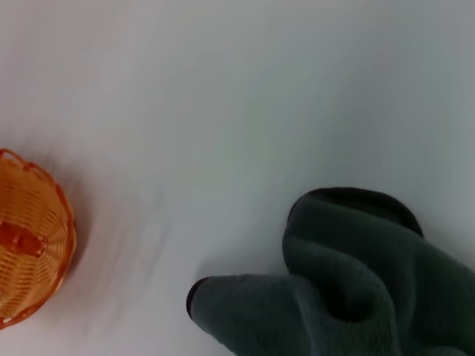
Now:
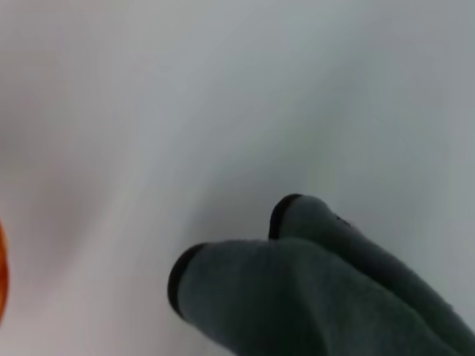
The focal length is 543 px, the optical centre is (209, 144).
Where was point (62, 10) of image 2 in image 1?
[93, 3]
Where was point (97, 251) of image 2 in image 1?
[157, 221]
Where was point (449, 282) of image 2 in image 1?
out of view
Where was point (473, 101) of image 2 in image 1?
out of view
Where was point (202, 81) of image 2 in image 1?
[230, 52]
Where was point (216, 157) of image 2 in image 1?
[252, 122]
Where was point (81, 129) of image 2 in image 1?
[127, 113]
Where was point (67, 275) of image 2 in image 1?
[134, 245]
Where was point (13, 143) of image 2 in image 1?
[70, 134]
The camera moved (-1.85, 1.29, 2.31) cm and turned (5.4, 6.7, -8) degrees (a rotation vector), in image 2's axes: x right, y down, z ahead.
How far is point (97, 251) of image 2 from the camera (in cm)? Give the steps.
In image 1: (157, 221)
Lens distortion: small
With the camera's turn undone = (157, 221) rotated by (-5.4, -6.7, 8) degrees = (76, 263)
Parallax in x = 76 - 97 = -21 px
Pixels from centre = 76 - 209 = -133 px
Depth = (focal length * move right - pixels from centre * move ahead) / parallax = (543 * (-1.85) - (-133) * 2.31) / (-21) = (-1004.55 - (-307.23)) / (-21) = -697.32 / (-21) = 33.2 cm
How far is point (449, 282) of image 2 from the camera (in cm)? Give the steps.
In image 1: out of view, so can't triangulate
Estimated depth ~ 31.6 cm
